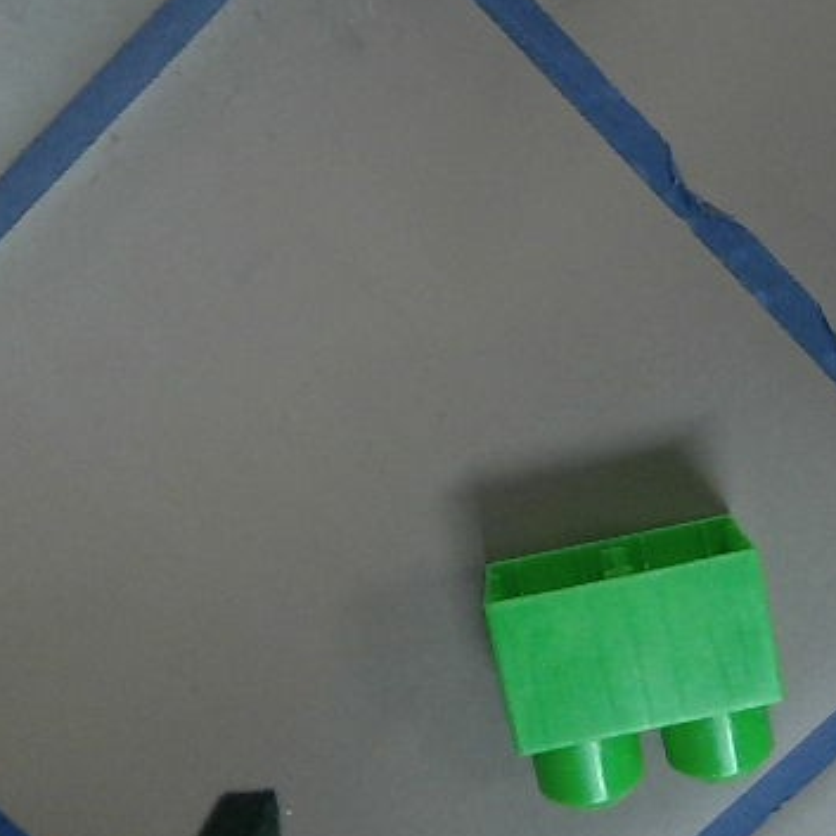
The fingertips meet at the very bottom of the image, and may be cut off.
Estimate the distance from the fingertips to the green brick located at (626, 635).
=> The gap is 0.09 meters.
